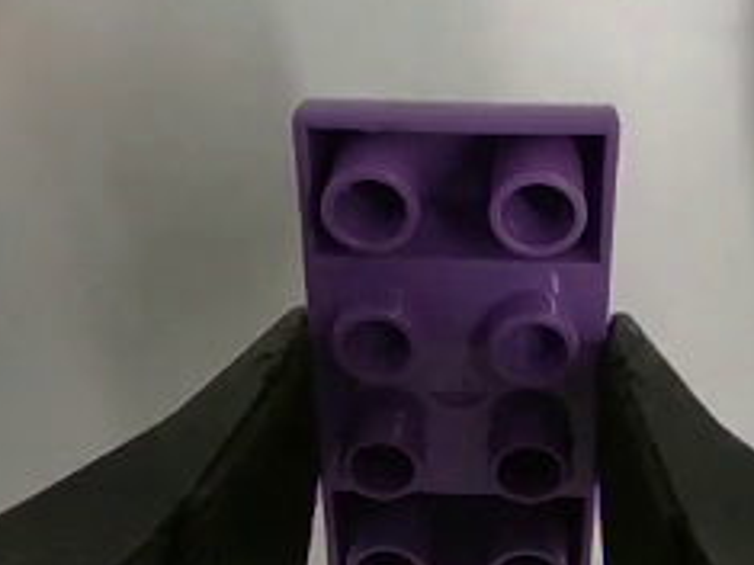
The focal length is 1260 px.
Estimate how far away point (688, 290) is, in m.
0.273
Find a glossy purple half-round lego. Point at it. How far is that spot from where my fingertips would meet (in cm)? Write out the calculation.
Where the fingertips would meet: at (460, 345), depth: about 14.9 cm
Glossy purple half-round lego: at (537, 171), depth: about 12.4 cm
Forward = object depth - fingertip depth = 12.4 - 14.9 = -2.5 cm
Right of the fingertips: about 0.9 cm
Down from the fingertips: about -2.0 cm
Straight-line distance = sqrt(forward^2 + right^2 + down^2) = sqrt((-2.5)^2 + 0.9^2 + (-2.0)^2) = 3.3 cm
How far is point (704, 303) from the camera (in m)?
0.274
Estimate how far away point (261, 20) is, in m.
0.245
